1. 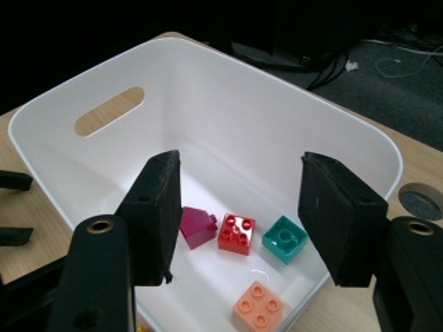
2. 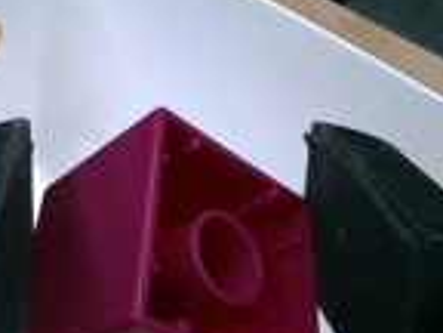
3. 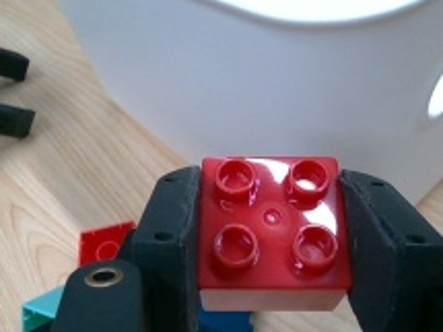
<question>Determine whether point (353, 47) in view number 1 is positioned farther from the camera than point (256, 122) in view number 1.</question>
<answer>Yes</answer>
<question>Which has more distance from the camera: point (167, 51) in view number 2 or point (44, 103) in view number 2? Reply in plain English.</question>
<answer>Measured from the camera, the farther of point (44, 103) in view number 2 and point (167, 51) in view number 2 is point (44, 103) in view number 2.</answer>
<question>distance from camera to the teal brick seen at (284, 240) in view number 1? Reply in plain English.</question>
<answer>The depth of the teal brick seen at (284, 240) in view number 1 is 29 cm.</answer>
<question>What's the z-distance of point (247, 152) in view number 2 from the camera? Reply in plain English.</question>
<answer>The estimated depth of point (247, 152) in view number 2 from the camera is 31 cm.</answer>
